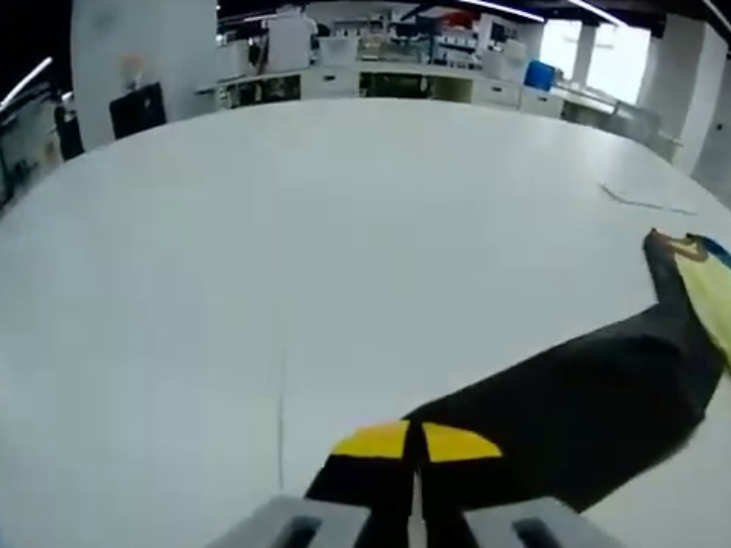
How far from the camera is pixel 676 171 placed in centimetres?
66.0

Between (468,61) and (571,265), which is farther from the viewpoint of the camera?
(468,61)

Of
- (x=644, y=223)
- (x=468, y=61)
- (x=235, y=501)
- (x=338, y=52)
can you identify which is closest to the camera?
(x=235, y=501)

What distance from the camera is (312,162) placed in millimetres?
427

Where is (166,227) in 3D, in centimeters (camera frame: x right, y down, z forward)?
(-23.0, -5.4, 31.5)

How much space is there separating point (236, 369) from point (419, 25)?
21.469ft

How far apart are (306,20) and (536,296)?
2.291 metres

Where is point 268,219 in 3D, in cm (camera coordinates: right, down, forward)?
(-9.8, -5.4, 31.2)

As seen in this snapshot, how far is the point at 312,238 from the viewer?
0.930 feet

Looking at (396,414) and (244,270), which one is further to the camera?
(244,270)

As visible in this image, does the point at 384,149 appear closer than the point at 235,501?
No

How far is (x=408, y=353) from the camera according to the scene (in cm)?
19.0

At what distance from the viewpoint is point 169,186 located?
40.5 centimetres

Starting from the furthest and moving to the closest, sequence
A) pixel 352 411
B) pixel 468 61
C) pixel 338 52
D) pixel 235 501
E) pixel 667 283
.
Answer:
1. pixel 468 61
2. pixel 338 52
3. pixel 667 283
4. pixel 352 411
5. pixel 235 501

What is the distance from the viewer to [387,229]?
0.963 ft

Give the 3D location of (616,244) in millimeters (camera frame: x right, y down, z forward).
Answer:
(282, -38, 283)

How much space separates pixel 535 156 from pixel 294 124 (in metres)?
0.477

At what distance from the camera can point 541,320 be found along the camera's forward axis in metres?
0.205

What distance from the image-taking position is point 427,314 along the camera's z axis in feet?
0.700

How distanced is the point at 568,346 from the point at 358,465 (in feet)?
0.536

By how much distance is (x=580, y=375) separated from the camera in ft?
0.507

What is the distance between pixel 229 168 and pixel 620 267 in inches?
20.41

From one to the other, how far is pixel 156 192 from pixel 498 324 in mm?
477
